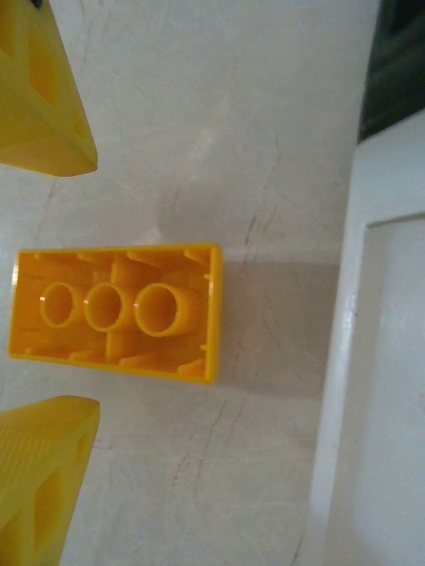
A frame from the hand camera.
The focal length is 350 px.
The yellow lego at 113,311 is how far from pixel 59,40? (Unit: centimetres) Best guess: 6.3 centimeters.
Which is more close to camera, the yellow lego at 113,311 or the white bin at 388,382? Closer: the white bin
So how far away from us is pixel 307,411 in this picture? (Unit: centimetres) About 9.0 centimeters.
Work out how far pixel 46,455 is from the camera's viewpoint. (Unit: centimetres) Somewhere near 6.4 centimeters.
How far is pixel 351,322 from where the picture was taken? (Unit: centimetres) About 5.6 centimeters.
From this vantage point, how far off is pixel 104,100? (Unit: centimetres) Roughly 12.7 centimeters.
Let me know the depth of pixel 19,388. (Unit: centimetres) That's 12.8 centimeters.
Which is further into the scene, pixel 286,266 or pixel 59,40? The farther one is pixel 286,266.
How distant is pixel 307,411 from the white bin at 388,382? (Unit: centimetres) The distance is about 4.5 centimeters.
